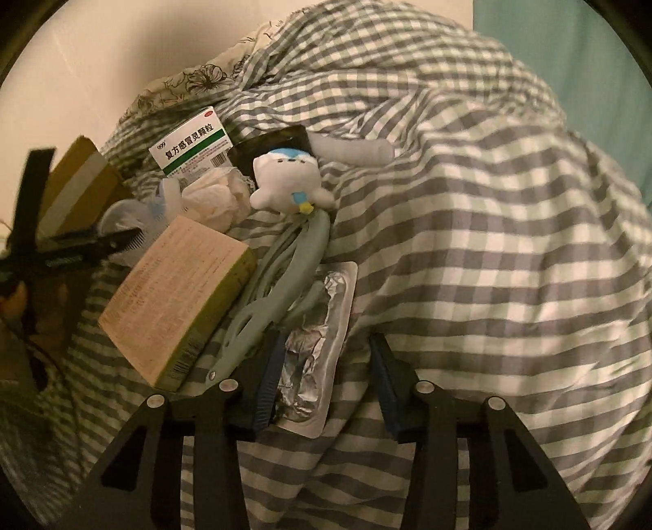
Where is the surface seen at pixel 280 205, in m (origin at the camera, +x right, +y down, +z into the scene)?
(-0.028, -0.043, 0.155)

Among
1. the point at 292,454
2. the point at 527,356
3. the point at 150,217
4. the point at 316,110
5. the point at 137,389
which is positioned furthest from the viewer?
the point at 316,110

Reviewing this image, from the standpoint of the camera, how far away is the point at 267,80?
279 mm

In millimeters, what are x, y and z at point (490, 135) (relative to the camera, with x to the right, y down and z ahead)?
(103, -85, 114)

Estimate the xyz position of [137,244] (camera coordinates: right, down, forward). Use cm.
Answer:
(-16.8, -2.5, 17.8)

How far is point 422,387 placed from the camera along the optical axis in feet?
0.22

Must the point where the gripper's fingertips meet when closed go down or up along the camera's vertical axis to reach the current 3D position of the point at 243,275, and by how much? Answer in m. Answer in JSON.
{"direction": "up", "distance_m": 0.035}

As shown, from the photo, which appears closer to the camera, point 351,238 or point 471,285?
point 471,285

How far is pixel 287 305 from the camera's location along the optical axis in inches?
4.66

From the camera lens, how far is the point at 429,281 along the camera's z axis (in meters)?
0.11

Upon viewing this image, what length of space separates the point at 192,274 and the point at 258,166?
0.296 feet

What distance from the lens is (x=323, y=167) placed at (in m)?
0.20

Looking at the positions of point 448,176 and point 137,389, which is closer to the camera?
point 448,176

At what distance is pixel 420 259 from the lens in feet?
0.37

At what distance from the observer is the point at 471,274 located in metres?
0.11

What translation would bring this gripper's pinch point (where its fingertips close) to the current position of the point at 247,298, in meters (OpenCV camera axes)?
(-0.048, -0.021, 0.016)

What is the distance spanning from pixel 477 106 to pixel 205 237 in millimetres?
207

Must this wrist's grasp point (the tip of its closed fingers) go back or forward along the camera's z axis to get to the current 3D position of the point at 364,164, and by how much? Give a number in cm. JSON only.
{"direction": "forward", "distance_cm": 4.8}

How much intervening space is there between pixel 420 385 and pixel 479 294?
6.1 cm

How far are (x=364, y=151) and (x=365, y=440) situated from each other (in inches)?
7.55

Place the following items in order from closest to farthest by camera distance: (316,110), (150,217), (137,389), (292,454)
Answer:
(292,454) < (137,389) < (150,217) < (316,110)

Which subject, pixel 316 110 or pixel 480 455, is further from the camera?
pixel 316 110

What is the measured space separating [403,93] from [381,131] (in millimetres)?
51

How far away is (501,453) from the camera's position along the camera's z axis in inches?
1.52

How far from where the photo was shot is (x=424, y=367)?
10.1cm

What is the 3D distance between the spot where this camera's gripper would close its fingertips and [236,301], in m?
0.06

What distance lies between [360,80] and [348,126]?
0.06 m
